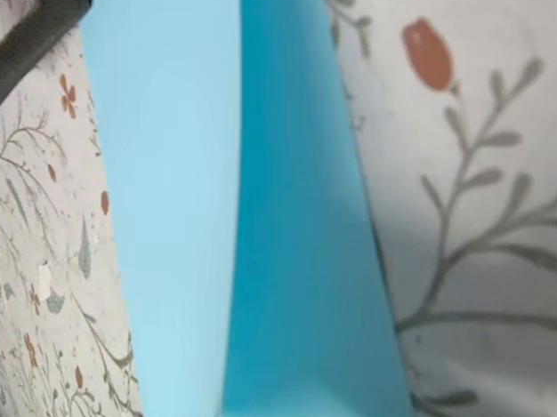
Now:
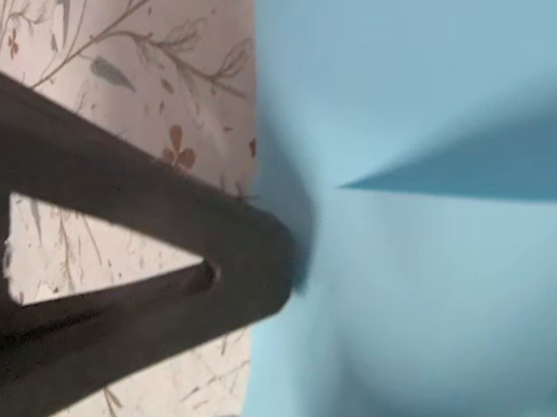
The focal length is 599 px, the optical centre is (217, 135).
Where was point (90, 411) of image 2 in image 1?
[83, 343]
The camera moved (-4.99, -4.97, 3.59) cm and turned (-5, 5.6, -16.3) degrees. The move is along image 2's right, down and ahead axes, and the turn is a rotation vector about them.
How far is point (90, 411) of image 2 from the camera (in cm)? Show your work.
In image 1: (83, 343)
Lens distortion: small, but non-square pixels can throw off triangulation
Depth ≈ 19.6 cm
